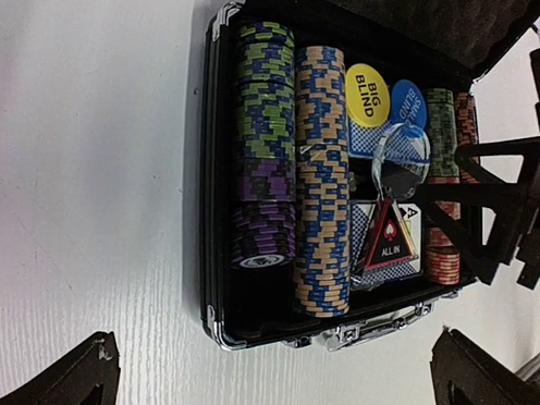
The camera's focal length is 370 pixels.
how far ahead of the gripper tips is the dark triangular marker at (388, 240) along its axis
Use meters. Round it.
0.16
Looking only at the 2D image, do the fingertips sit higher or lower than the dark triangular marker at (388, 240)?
lower
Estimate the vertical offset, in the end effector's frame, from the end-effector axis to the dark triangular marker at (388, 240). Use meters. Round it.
0.07 down
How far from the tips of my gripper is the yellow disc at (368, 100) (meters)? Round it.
0.22
